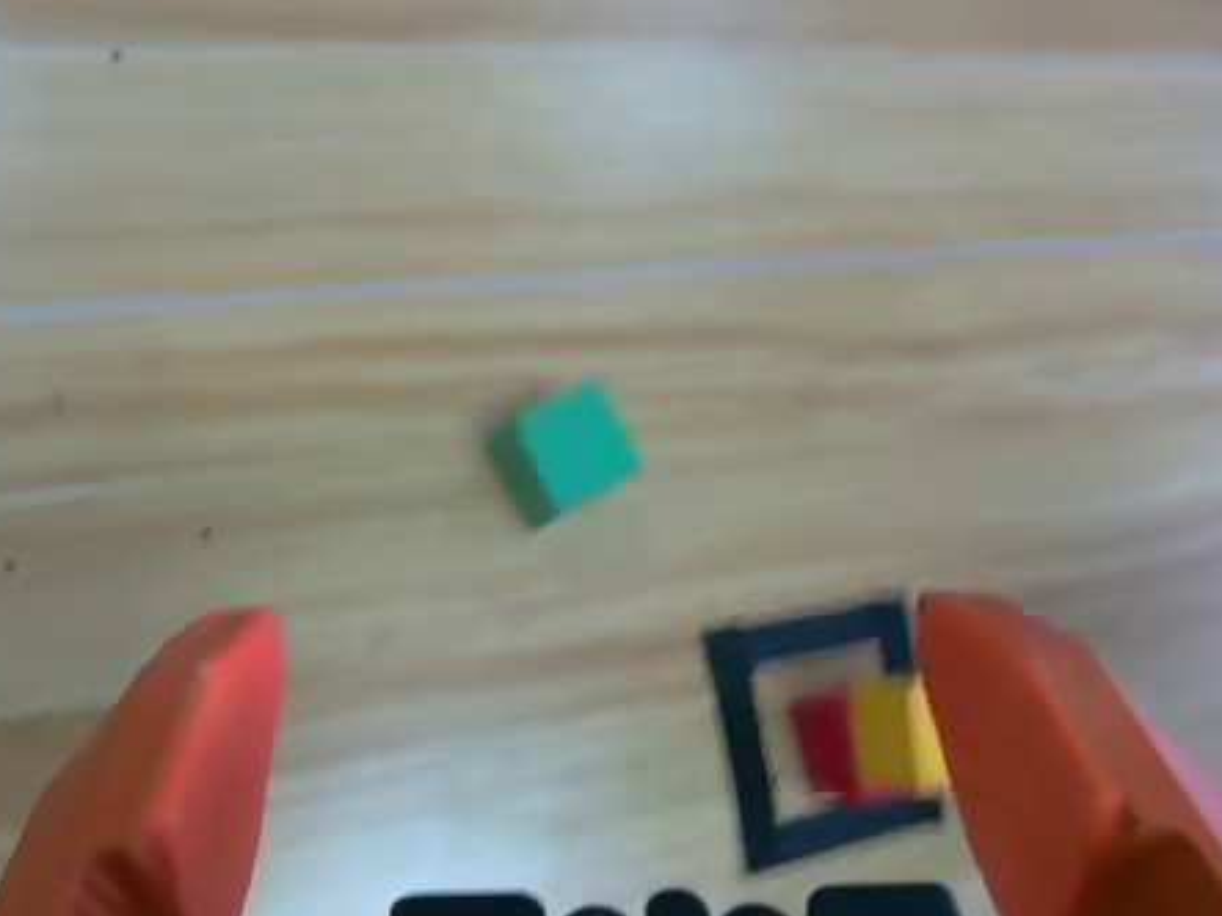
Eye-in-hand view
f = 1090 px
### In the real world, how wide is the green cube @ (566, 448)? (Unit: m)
0.049

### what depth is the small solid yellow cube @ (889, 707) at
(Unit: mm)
400

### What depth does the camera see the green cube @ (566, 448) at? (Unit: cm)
39.9

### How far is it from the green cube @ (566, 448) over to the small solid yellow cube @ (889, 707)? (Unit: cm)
15.2

